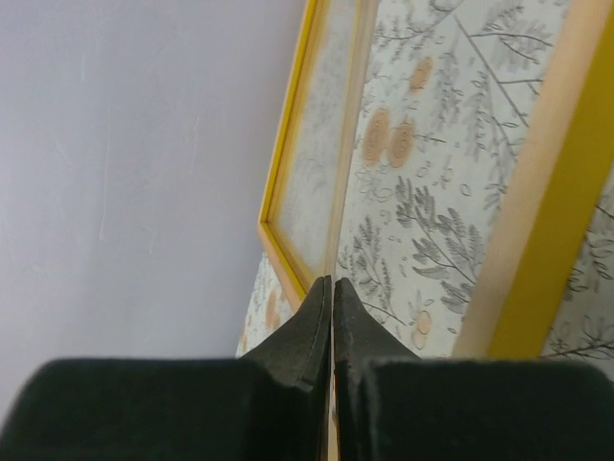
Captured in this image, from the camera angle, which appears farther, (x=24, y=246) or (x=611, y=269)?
(x=24, y=246)

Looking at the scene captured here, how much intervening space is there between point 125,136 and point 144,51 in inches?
4.17

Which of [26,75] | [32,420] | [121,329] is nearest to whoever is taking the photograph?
[32,420]

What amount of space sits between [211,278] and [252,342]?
0.475 ft

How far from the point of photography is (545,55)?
0.459 feet

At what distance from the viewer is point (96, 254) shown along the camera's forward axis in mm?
595

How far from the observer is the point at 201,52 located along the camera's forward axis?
0.505 metres

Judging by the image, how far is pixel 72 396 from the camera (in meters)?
0.033

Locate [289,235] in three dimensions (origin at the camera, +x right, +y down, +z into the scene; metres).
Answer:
(-0.018, 0.006, 0.444)

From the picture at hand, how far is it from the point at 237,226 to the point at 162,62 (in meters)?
0.230

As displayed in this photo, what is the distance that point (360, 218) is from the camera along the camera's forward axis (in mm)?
273

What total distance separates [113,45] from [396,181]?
0.414 metres

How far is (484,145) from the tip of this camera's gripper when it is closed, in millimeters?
84

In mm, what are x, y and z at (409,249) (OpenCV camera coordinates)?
(52, 9, 206)

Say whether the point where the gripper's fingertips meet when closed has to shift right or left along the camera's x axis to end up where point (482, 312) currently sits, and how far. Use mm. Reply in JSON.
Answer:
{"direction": "right", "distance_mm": 43}

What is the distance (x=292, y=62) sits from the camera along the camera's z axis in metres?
0.525

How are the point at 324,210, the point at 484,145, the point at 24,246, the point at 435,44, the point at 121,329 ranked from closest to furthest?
1. the point at 484,145
2. the point at 435,44
3. the point at 324,210
4. the point at 24,246
5. the point at 121,329

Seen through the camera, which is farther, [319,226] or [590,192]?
[319,226]

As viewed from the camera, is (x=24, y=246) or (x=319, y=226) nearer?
(x=319, y=226)

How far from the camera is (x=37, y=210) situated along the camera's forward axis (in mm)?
555

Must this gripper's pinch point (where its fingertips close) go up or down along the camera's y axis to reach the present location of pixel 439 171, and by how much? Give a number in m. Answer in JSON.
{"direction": "up", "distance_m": 0.048}

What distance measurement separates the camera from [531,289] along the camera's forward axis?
0.114 meters

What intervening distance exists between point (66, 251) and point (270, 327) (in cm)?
31.9

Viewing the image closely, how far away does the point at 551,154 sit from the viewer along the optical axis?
0.107m

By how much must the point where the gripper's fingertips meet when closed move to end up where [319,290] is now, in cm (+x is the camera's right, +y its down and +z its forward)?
(-0.6, -0.2, -2.4)

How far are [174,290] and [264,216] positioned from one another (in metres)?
0.216

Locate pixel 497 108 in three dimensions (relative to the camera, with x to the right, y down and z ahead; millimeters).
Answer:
(76, -49, 160)
